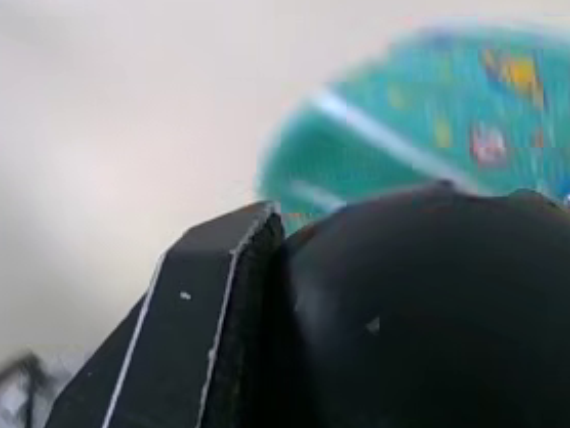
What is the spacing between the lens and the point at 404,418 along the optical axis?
2.54 inches

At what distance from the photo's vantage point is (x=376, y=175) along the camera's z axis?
0.273 metres

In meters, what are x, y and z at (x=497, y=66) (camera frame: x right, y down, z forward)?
(0.068, -0.048, 0.252)

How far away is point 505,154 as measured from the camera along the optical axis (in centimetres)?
23.7

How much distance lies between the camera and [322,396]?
0.069 meters

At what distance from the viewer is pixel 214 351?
0.066 m

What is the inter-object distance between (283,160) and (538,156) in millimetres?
97

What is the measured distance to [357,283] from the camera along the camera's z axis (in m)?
0.073

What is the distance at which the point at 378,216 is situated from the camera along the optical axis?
0.262ft

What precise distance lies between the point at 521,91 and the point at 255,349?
0.190 metres

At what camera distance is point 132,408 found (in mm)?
63

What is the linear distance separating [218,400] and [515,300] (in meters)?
0.026

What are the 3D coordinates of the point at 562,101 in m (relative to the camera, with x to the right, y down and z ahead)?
(0.085, -0.035, 0.239)

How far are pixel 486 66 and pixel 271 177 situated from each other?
9.0 centimetres

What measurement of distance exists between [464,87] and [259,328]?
0.190m

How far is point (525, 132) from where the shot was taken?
23.7cm

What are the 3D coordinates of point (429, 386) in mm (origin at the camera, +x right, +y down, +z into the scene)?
(12, 14, 65)
